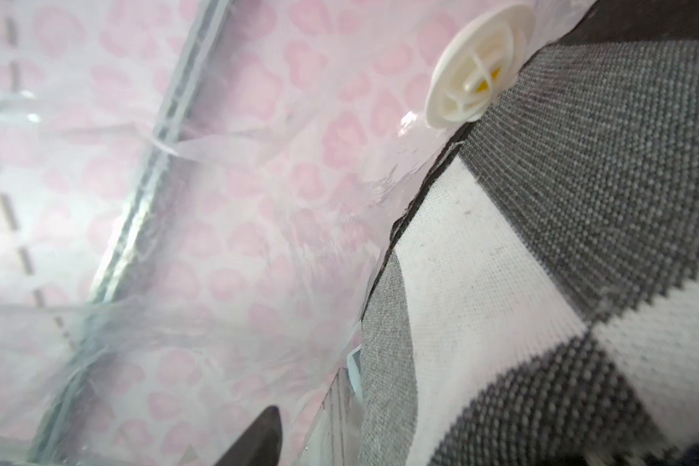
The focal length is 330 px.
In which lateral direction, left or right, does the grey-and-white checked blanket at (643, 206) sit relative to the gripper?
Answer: right
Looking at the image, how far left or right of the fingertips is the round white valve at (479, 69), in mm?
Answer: right by 29
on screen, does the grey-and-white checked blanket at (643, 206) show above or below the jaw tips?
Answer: above
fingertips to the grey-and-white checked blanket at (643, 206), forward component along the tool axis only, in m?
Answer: 0.027
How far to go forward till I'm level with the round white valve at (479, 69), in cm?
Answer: 6.9
